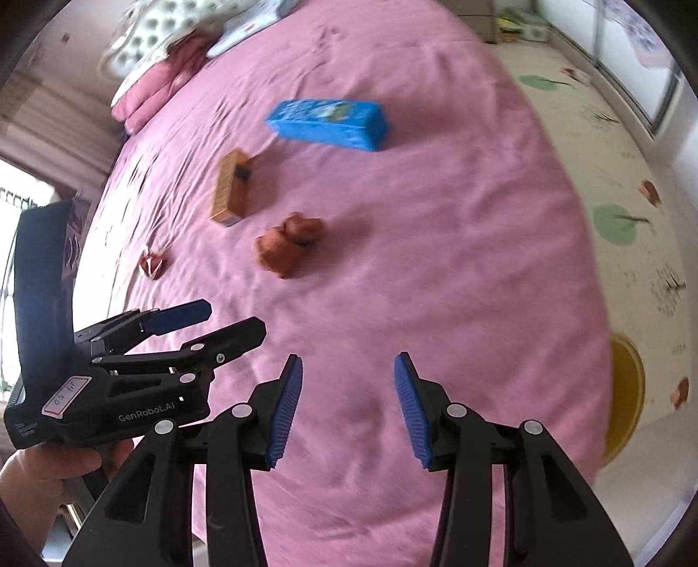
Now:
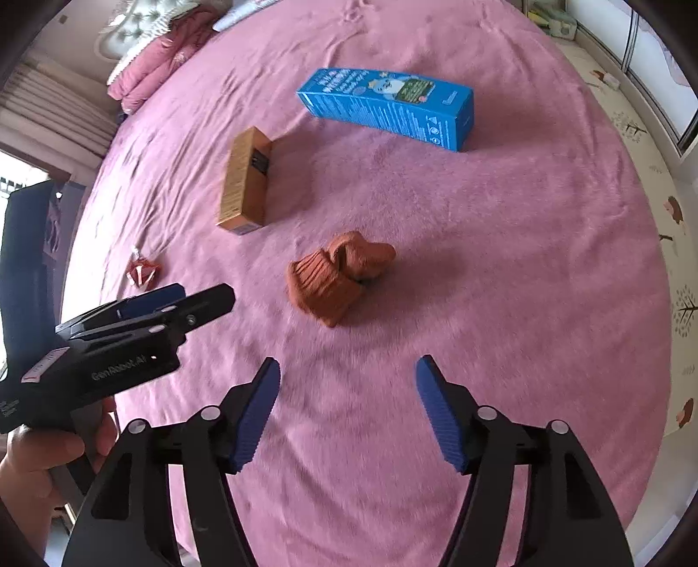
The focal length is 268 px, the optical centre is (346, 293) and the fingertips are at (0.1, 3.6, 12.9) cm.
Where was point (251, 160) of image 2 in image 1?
[234, 173]
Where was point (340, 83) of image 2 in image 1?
[293, 113]
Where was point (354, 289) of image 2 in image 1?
[297, 250]
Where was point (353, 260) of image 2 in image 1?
[294, 229]
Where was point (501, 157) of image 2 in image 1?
[407, 149]
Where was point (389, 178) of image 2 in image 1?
[325, 176]
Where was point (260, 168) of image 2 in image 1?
[242, 178]
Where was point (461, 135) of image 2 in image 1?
[375, 139]
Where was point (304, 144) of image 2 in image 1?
[274, 158]
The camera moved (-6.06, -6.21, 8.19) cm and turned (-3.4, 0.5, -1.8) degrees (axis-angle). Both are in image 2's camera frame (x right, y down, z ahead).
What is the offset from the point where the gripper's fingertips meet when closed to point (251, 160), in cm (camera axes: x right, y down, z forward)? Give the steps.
In image 1: (234, 173)
Lens distortion: too large to triangulate
Estimated depth ≈ 24.7 cm
Right of the camera ≈ -10.2 cm
Down from the camera ≈ -14.1 cm
From the fingertips = (right, down, depth) - fingertips = (-10.2, -14.1, 24.7) - (0.1, 3.6, 12.9) = (-10.3, -17.7, 11.8) cm
Would closing now pinch that exact spot? no
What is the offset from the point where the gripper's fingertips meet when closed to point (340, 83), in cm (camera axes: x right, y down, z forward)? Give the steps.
In image 1: (293, 113)
Lens distortion: too large to triangulate
Estimated depth ≈ 20.3 cm
Right of the camera ≈ -0.7 cm
Down from the camera ≈ -20.4 cm
From the fingertips = (right, down, depth) - fingertips = (-0.7, -20.4, 20.3) - (0.1, 3.6, 12.9) = (-0.8, -24.0, 7.4) cm
Would closing now pinch that exact spot? no
